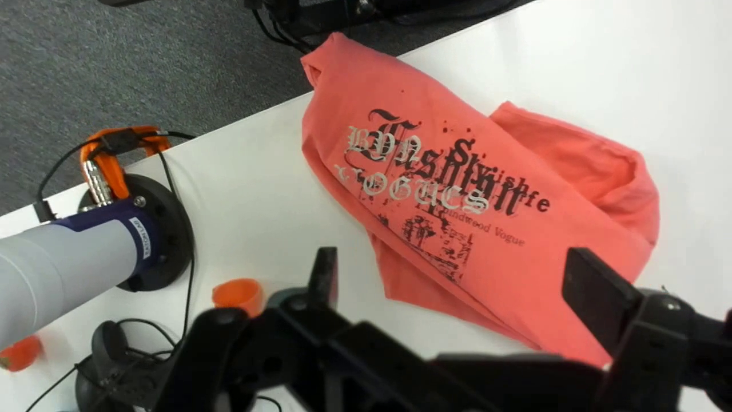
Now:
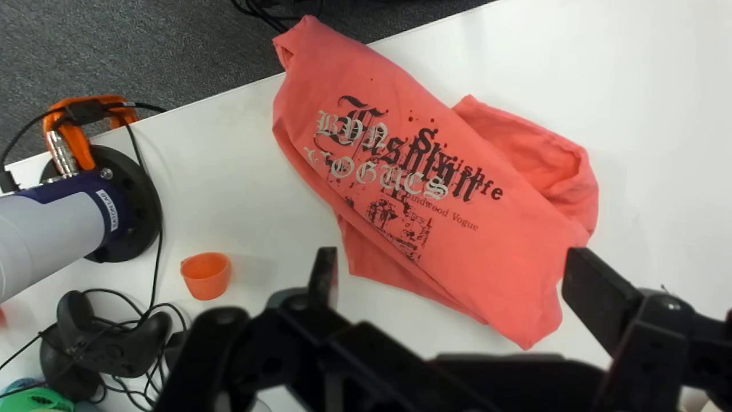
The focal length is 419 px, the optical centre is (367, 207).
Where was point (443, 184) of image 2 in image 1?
[483, 197]
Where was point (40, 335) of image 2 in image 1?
[76, 367]
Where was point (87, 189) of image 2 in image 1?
[121, 216]
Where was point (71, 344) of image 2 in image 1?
[105, 375]
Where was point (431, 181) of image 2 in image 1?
[470, 194]
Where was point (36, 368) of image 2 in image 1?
[72, 402]
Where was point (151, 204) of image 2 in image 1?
[183, 231]
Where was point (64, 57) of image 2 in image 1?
[107, 99]
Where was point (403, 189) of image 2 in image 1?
[440, 204]
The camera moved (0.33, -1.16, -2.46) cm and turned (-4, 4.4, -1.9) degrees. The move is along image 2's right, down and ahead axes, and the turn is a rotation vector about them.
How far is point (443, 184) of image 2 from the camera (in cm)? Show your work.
Same point in image 1: (483, 197)
Lens distortion: small
With the camera's turn undone = (483, 197) rotated by (4, -4.4, 1.9) degrees = (450, 171)
Disparity in y = 171 − 184 = -13 px
Pixels from centre = 171 − 207 = -36 px
Depth = (focal length × move down − pixels from centre × move ahead) / disparity = (419 × (-1.16) − (-36) × (-2.46)) / (-13) = (-486.04 − 88.56) / (-13) = -574.6 / (-13) = 44.2 cm
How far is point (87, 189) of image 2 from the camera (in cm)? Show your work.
Same point in image 1: (121, 216)
Lens distortion: small
With the camera's turn undone = (121, 216) rotated by (4, -4.4, 1.9) degrees = (75, 177)
Disparity in x = 75 − 87 = -12 px
Pixels from centre = 75 − 367 = -292 px
Depth = (focal length × move right − pixels from centre × move ahead) / disparity = (419 × 0.33 − (-292) × (-2.46)) / (-12) = (138.27 − 718.32) / (-12) = -580.05 / (-12) = 48.3 cm
